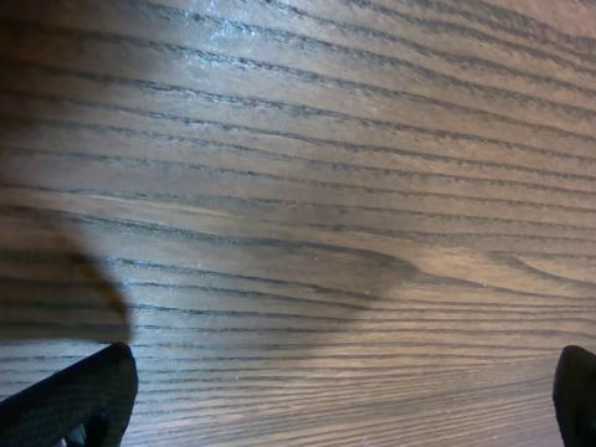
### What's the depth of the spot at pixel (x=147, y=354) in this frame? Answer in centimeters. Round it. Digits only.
11

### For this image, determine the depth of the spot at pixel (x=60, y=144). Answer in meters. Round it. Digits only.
0.08

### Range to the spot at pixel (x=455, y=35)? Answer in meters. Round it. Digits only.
0.10

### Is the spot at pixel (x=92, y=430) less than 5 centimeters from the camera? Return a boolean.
False

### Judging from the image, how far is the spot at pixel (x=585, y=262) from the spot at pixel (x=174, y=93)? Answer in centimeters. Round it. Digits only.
19

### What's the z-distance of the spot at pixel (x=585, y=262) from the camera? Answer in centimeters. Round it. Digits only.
18

